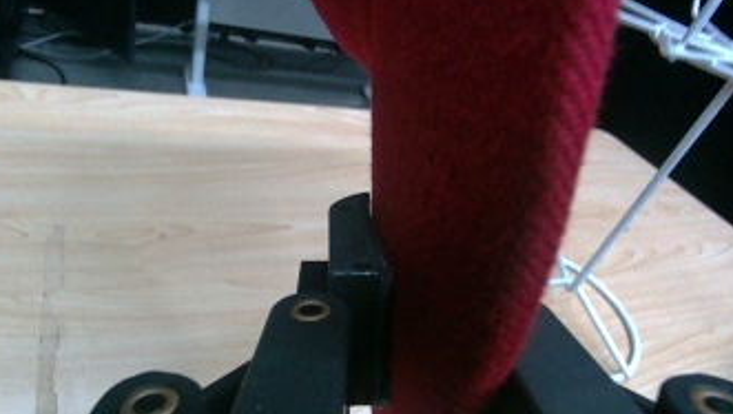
red fabric (x, y): (475, 176)
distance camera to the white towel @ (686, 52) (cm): Not found.
